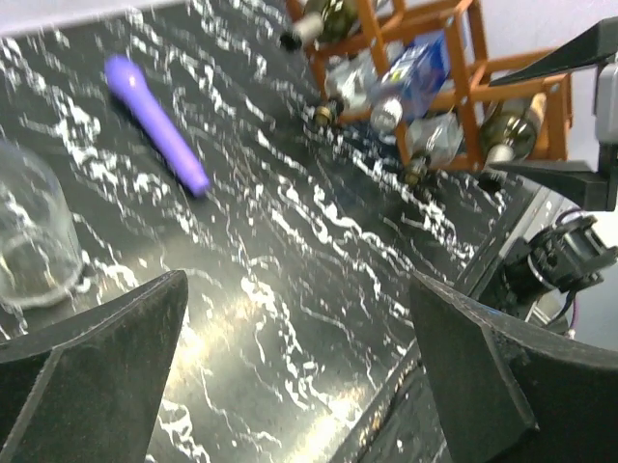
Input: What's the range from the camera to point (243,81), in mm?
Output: 641mm
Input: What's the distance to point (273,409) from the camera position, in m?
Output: 0.389m
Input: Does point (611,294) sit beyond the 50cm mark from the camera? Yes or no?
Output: yes
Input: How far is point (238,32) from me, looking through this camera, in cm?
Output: 71.2cm
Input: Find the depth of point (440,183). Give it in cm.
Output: 65.7cm
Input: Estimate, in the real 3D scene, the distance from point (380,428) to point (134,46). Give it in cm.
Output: 65.9cm
